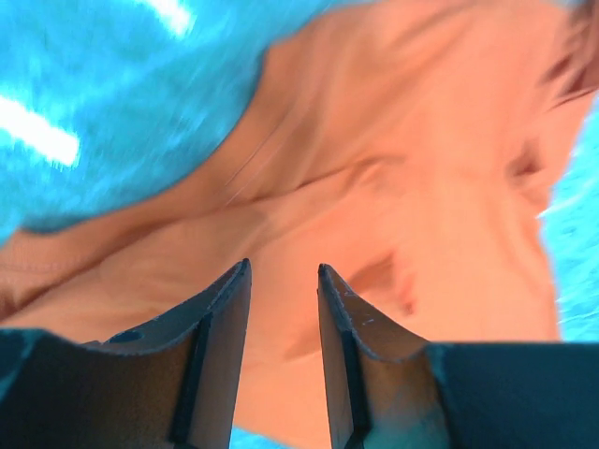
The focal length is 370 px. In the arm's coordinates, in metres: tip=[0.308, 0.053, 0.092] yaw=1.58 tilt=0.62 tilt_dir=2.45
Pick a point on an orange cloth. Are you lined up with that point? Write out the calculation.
Orange cloth: pixel (396, 153)
Where the gripper would land if it went straight down: (233, 206)
Error right in the image ≈ 0.111 m
Error up in the image ≈ 0.022 m
Image right, in the arm's axes = (cos(yaw), sin(yaw)) = (cos(1.58), sin(1.58)) = (-0.009, 1.000)
Image up, in the arm's axes = (-sin(yaw), cos(yaw)) = (-1.000, -0.009)
Move = error right × image right + error up × image up = 0.111 × (-0.009, 1.000) + 0.022 × (-1.000, -0.009) = (-0.023, 0.111) m
Target = tip + move = (0.308, 0.053) + (-0.023, 0.111) = (0.285, 0.164) m
Length of the move = √((-0.023)² + 0.111²) = 0.113 m
Lined up (within 0.02 m)? 0.113 ≥ 0.02, so no
